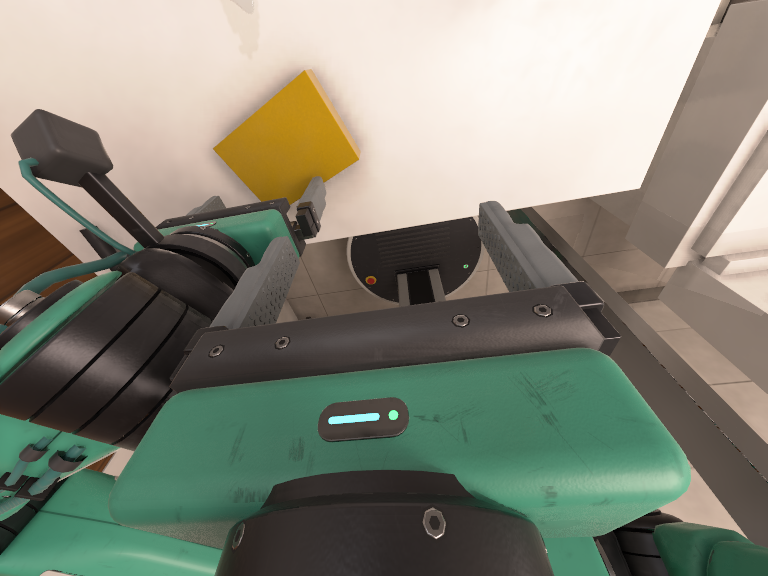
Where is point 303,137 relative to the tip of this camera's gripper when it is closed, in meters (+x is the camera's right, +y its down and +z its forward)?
(-0.084, -0.126, 0.123)

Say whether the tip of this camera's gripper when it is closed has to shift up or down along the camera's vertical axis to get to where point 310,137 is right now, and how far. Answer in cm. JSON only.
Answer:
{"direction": "up", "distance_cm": 12.6}

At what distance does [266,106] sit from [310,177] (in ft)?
0.246

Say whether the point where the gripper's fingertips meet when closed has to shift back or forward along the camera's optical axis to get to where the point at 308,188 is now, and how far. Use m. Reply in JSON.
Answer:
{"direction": "forward", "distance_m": 0.105}

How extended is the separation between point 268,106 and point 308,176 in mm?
72

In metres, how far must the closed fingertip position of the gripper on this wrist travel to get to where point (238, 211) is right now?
0.131

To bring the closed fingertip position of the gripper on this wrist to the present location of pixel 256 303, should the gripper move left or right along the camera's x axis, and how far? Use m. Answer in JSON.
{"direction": "left", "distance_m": 0.056}

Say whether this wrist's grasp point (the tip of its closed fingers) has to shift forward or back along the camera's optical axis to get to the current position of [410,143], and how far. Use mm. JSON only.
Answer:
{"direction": "forward", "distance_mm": 157}

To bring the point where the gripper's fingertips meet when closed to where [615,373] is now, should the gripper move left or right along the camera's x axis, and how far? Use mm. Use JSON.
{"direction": "right", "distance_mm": 47}

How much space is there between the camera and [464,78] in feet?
0.916

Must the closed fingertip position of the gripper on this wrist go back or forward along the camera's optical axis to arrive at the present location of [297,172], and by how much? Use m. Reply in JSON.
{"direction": "forward", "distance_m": 0.146}

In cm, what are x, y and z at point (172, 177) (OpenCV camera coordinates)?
(-26.6, -13.9, 34.1)

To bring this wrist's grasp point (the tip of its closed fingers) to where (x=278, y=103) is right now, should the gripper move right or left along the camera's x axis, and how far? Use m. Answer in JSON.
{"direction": "left", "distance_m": 0.103}

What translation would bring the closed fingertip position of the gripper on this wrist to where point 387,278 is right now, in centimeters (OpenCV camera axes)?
(1.6, -1.1, 104.8)

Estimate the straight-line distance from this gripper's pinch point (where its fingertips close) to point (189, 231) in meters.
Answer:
0.130

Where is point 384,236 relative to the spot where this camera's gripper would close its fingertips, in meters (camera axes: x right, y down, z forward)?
(0.003, -0.172, 0.911)

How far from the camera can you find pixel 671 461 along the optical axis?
4.3 cm

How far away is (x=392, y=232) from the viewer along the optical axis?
1.060 m

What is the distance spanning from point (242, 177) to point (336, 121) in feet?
0.415

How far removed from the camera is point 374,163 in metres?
0.332
